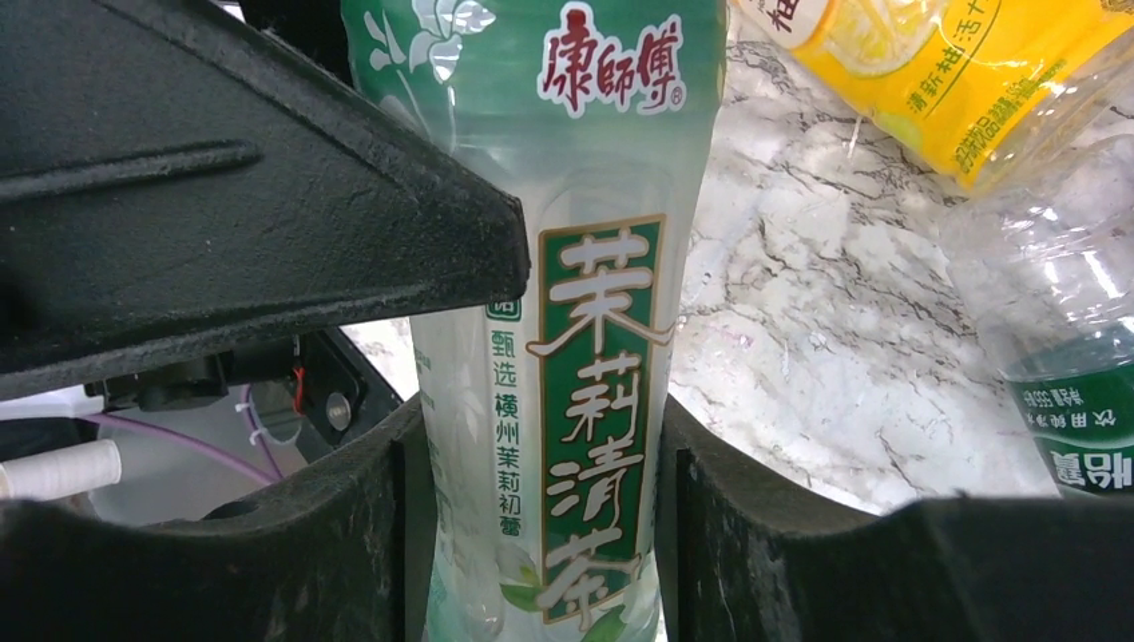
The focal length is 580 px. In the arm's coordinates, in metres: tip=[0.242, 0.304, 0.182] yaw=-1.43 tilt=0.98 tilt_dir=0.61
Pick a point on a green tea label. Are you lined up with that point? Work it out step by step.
Green tea label: pixel (601, 260)
Spot straight below the gripper: (744, 348)
Offset right in the picture ≈ 0.044 m (measured parallel to the ground, though from here the point appears left of the landing spot)
Offset up in the picture ≈ 0.030 m
Picture right, in the arm's axes = (cos(yaw), sin(yaw)) = (cos(-1.43), sin(-1.43)) = (0.140, -0.990)
Picture up, in the arm's axes = (-sin(yaw), cos(yaw)) = (0.990, 0.140)
Move = offset right * picture right + offset up * picture up = 0.044 * (0.140, -0.990) + 0.030 * (0.990, 0.140) = (0.036, -0.039) m
New position = tip + move = (0.242, 0.304) + (0.036, -0.039) = (0.278, 0.265) m
Length of the move = sqrt(0.036^2 + (-0.039)^2) = 0.053 m
Lined up (within 0.02 m)? 0.053 >= 0.02, so no
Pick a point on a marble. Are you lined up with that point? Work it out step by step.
Marble: pixel (832, 373)
Spot straight below the gripper: (744, 348)
Offset right in the picture ≈ 0.041 m
Offset up in the picture ≈ -0.011 m
Picture right, in the arm's axes = (cos(yaw), sin(yaw)) = (cos(-1.43), sin(-1.43)) = (0.140, -0.990)
Picture up, in the arm's axes = (-sin(yaw), cos(yaw)) = (0.990, 0.140)
Move = offset right * picture right + offset up * picture up = 0.041 * (0.140, -0.990) + (-0.011) * (0.990, 0.140) = (-0.005, -0.042) m
New position = tip + move = (0.242, 0.304) + (-0.005, -0.042) = (0.237, 0.262) m
Length of the move = sqrt((-0.005)^2 + (-0.042)^2) = 0.042 m
Lined up (within 0.02 m)? 0.042 >= 0.02, so no
